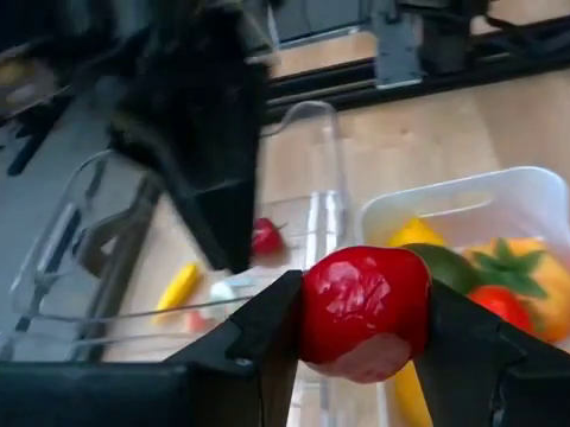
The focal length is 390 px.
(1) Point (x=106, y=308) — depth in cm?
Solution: 38.6
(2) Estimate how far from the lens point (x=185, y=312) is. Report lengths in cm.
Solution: 35.6
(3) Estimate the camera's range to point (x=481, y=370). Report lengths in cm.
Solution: 6.1
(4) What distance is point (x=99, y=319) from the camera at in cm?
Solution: 36.6
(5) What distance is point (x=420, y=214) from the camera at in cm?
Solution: 28.2
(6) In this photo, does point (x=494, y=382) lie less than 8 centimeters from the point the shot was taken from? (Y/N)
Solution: Y
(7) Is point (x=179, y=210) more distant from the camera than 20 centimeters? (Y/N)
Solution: N
